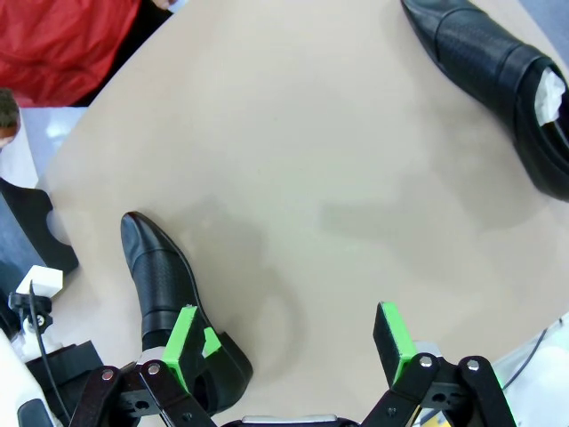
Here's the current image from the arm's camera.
depth to the point at (411, 64) = 0.292 m.
nearer of the point at (504, 85) and the point at (163, 95) = The point at (504, 85).
foreground pick, the point at (239, 92) vs the point at (522, 93) = The point at (522, 93).
